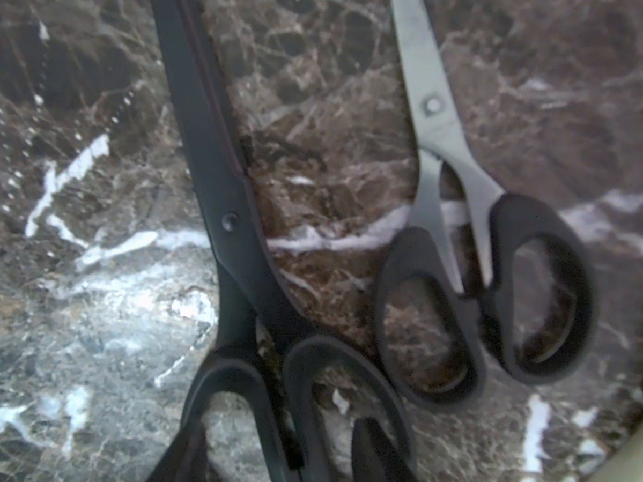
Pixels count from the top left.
Prompt: Looking at the image, is the big black scissors at (235, 228) situated on the gripper's left or right?
Response: Left.

Prompt: Give me the side offset to the small scissors at (432, 108), measured from the fingertips. (Unit: m)
Response: 0.039 m to the right.

Prompt: By how much should the gripper move forward to bring its tips level with the small scissors at (432, 108), in m?
Response: ~0.032 m.

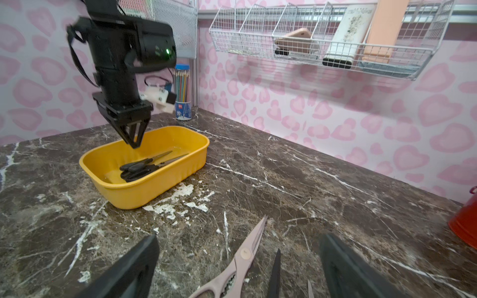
Prompt: Looking at the image, is the yellow storage box at (144, 190) situated on the gripper's left or right?
Response: Left.

Prompt: By how much should the gripper move forward to bring its tips level with the yellow storage box at (144, 190), in m?
Response: ~0.173 m.

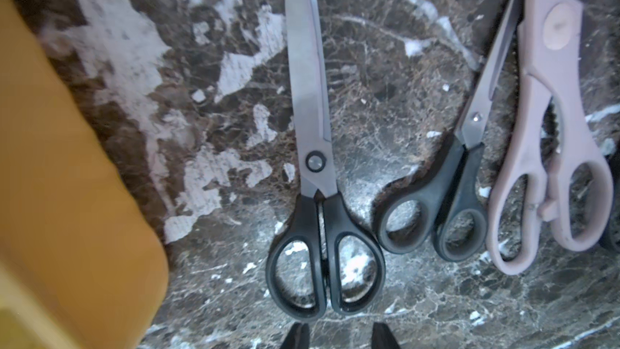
Prompt: Looking at the image, is the large black-handled scissors at (316, 160) situated on the gripper's left or right?
Response: Left.

Prompt: By how much should the gripper move forward to bring its tips level with the large black-handled scissors at (316, 160), in m?
Response: ~0.047 m.

